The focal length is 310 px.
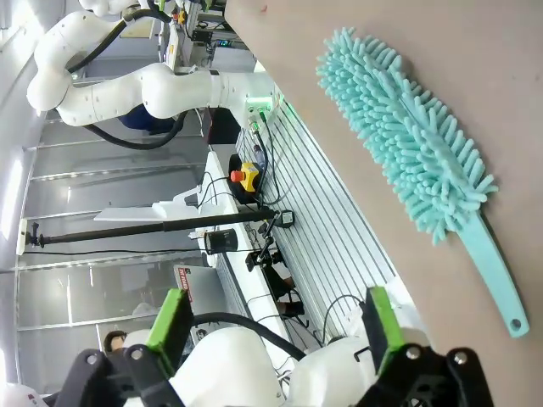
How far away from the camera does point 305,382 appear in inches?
15.39

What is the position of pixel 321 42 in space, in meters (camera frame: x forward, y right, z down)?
(0.467, 0.085, -0.285)

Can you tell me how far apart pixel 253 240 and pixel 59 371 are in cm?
274.2

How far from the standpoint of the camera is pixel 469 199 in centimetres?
25.8

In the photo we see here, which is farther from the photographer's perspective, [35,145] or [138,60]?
[138,60]

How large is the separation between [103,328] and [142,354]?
10.895ft

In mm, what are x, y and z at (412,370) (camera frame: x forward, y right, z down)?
(78, 43, 50)

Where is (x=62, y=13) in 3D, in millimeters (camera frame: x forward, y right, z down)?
(4045, -4053, -3793)

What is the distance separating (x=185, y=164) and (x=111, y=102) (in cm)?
374.4

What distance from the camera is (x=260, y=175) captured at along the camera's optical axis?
1024mm

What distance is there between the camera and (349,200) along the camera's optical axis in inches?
26.15

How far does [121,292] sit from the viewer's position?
300.2 cm

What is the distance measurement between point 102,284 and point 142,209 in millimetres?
2394

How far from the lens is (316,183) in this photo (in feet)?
2.50

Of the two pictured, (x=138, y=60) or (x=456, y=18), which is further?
(x=138, y=60)

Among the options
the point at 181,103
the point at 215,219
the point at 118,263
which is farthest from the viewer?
the point at 118,263

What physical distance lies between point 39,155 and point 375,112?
4531mm

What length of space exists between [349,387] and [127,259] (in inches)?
132.16

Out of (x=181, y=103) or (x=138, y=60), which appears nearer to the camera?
(x=181, y=103)

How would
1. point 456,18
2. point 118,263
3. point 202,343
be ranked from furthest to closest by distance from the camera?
point 118,263
point 202,343
point 456,18

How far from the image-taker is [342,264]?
0.71m

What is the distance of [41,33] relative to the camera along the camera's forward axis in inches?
121.45

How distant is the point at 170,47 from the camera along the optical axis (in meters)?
2.09
